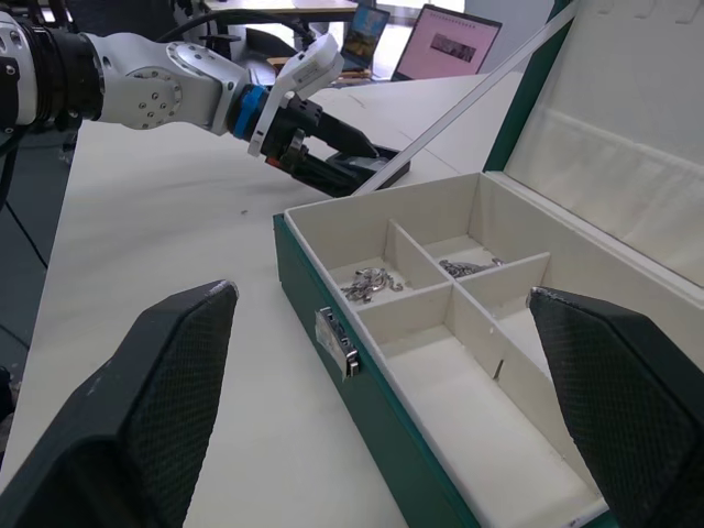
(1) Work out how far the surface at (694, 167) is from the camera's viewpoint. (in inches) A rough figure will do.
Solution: roughly 9 inches
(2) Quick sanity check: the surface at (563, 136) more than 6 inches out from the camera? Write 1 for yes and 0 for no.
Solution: 1
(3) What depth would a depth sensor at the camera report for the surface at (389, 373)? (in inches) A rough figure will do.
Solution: roughly 7 inches
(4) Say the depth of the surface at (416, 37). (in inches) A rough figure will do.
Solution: roughly 50 inches
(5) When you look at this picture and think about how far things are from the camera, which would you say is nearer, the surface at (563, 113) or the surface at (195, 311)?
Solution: the surface at (195, 311)
